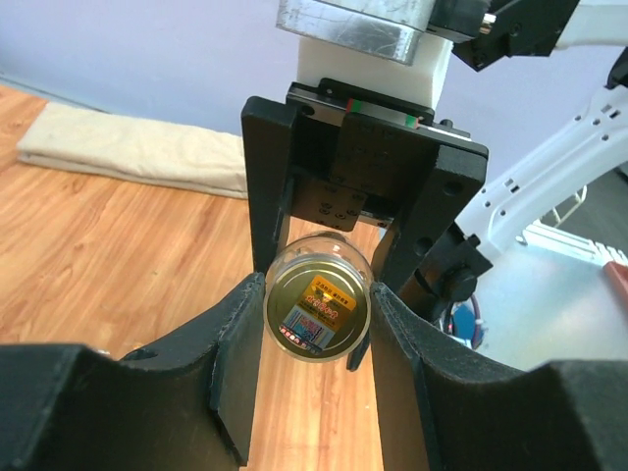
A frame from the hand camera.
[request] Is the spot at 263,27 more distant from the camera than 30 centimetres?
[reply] yep
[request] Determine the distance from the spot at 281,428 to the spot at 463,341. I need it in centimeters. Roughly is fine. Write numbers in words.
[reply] twenty-seven centimetres
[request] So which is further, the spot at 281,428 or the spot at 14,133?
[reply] the spot at 14,133
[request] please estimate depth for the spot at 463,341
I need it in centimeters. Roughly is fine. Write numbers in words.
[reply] fifty-one centimetres
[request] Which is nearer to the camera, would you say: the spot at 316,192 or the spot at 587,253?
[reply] the spot at 316,192
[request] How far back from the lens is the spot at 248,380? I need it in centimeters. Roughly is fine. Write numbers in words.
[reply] eleven centimetres
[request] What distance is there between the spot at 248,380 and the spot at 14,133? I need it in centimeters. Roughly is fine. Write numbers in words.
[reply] sixty centimetres
